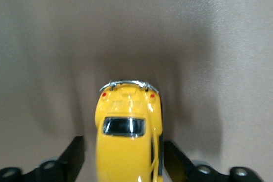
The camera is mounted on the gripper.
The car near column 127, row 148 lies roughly 6 centimetres from the fingertips.
